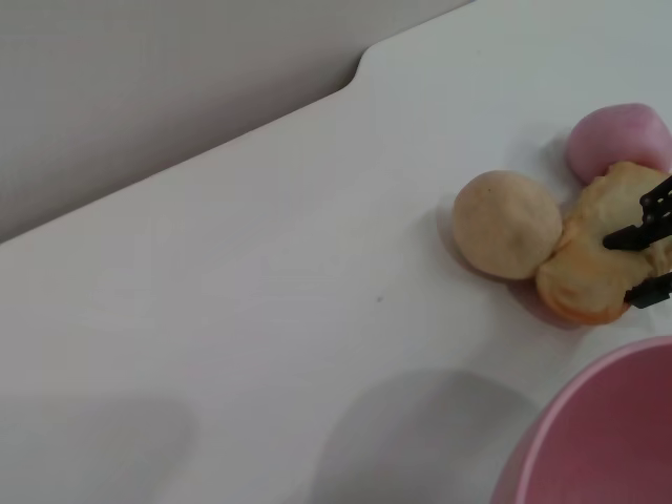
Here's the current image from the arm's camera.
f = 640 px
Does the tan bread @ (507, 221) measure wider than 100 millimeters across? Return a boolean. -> False
